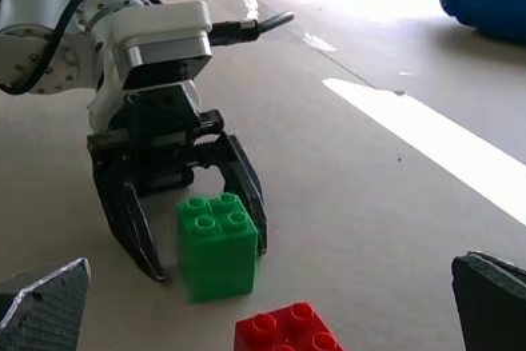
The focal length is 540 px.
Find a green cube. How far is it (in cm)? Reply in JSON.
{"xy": [216, 232], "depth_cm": 23.3}
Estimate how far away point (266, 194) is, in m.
0.328
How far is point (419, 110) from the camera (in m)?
0.442
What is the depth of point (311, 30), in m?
0.607
